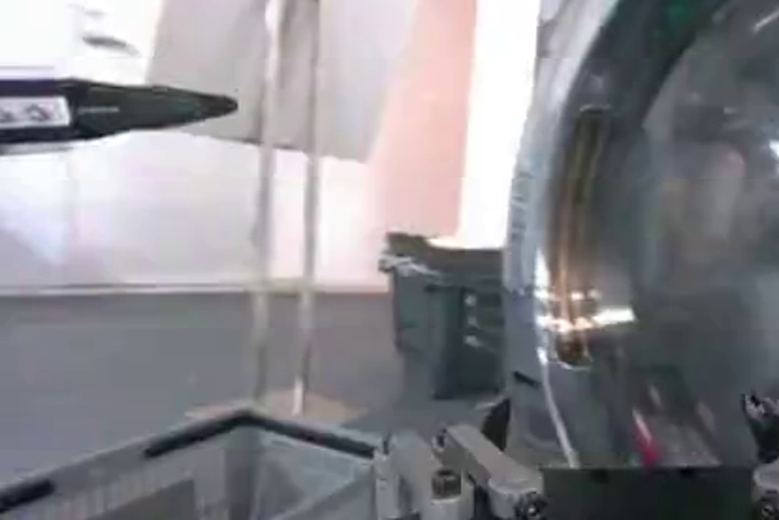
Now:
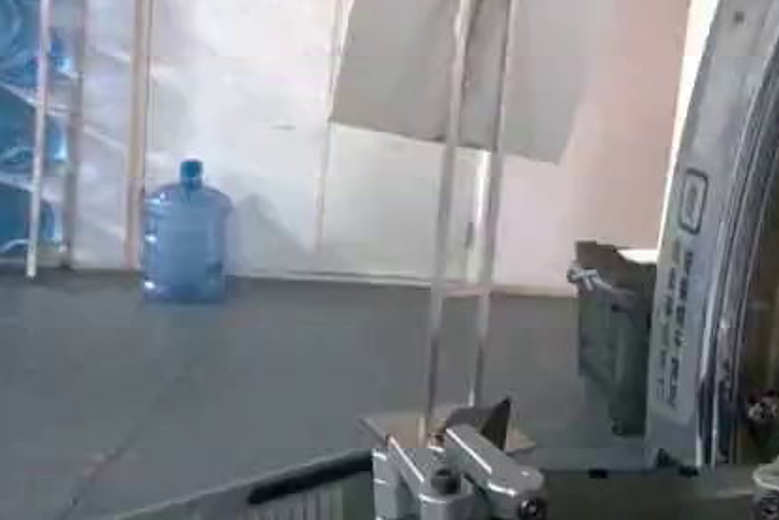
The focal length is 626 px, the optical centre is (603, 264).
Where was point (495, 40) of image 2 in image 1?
[306, 48]
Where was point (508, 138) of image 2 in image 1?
[322, 139]
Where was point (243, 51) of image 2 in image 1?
out of view
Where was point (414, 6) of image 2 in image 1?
[225, 15]
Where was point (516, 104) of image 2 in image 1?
[327, 107]
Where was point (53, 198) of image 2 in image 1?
out of view
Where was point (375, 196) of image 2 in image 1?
[141, 196]
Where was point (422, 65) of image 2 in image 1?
[234, 69]
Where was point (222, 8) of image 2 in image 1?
out of view
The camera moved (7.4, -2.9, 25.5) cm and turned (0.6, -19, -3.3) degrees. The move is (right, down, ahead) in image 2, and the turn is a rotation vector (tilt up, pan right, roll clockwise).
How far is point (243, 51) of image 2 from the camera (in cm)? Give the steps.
Match in image 1: out of view, so can't triangulate
Depth ≈ 270.1 cm
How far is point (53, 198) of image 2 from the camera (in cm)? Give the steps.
Match in image 1: out of view, so can't triangulate
Depth ≈ 247.0 cm
